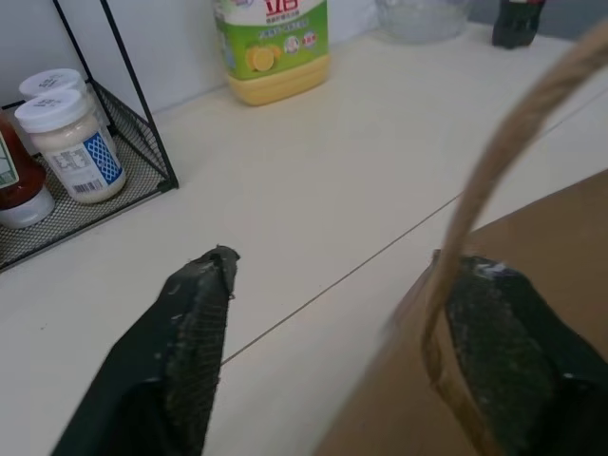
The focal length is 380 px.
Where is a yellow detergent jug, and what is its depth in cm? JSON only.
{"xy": [273, 40], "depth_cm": 44.6}
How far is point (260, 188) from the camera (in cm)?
37.3
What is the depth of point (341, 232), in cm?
31.7
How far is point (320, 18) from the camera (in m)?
0.47
